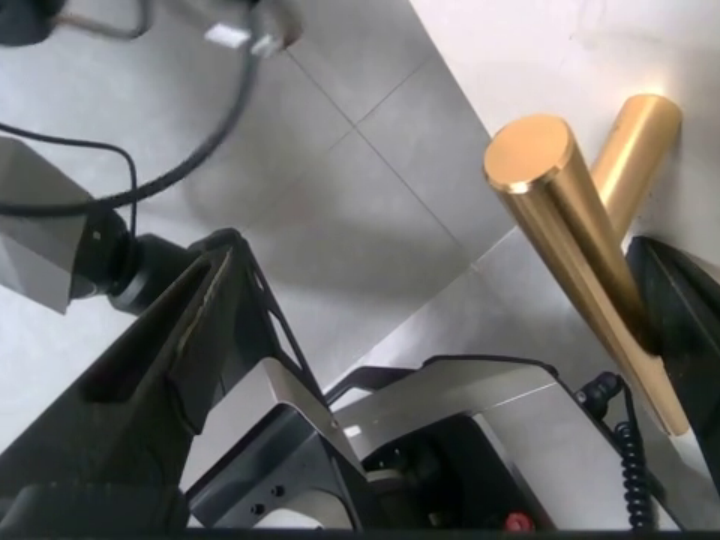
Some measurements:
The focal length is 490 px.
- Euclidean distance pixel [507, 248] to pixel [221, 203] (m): 0.517
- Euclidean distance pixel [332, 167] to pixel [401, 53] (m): 0.172
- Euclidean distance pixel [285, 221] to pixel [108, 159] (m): 0.231
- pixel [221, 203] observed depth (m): 0.672
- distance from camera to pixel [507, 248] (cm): 90.0
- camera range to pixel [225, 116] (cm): 59.4
